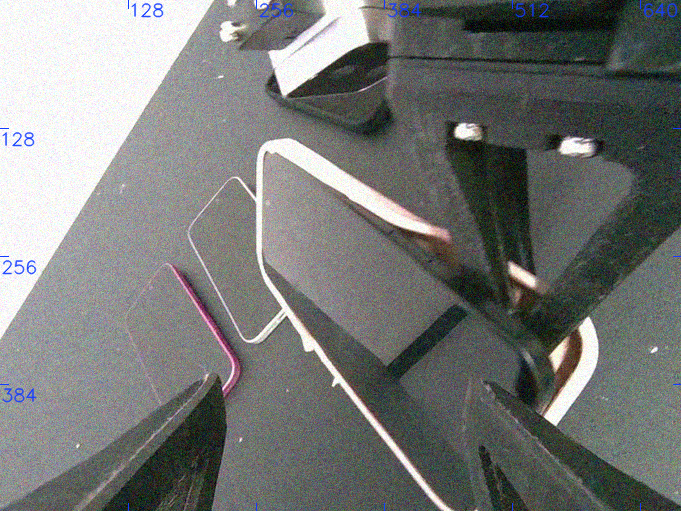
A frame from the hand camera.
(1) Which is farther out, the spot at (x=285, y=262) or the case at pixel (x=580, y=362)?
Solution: the spot at (x=285, y=262)
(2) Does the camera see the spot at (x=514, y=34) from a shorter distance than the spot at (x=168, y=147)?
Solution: yes
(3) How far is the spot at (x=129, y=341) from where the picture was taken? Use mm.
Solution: 378 mm
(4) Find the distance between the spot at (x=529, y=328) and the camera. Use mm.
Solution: 104 mm
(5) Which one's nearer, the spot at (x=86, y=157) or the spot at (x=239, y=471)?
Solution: the spot at (x=239, y=471)
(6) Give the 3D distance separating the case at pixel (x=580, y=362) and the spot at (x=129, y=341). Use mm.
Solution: 377 mm
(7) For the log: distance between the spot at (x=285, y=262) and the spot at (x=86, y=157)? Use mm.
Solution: 471 mm
